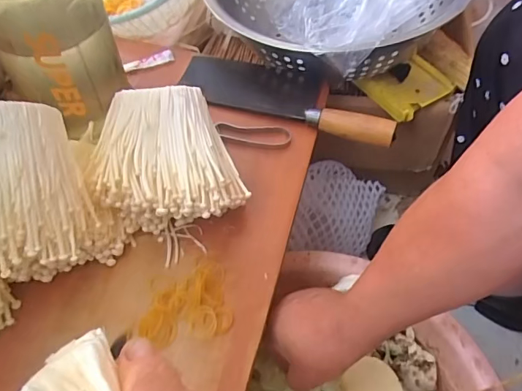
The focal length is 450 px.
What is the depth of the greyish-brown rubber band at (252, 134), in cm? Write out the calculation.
Opposite edges: (217, 132), (291, 137)
True size ≈ 8.4 cm
Size in the image = √((291 - 217)² + (137 - 132)²) = 74 px
Depth = focal length · true size / size in the image = 450 · 8.4 / 74 = 51.1 cm
